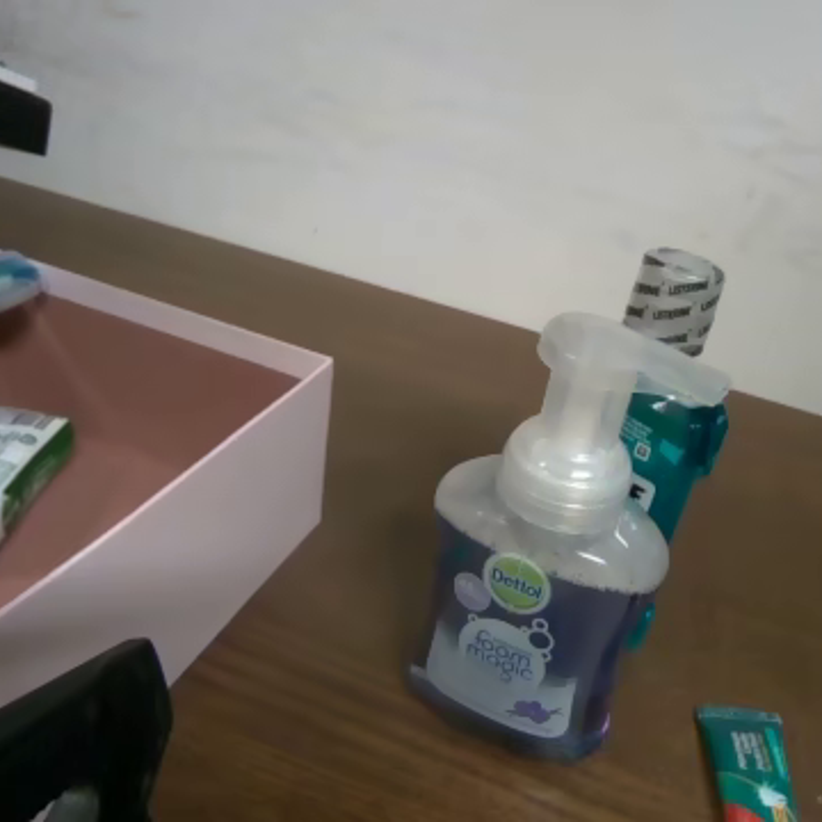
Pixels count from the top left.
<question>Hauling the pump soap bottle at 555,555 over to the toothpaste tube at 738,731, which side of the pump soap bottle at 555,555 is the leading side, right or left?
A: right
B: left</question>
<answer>A</answer>
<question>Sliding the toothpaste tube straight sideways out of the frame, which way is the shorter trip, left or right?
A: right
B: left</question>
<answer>A</answer>
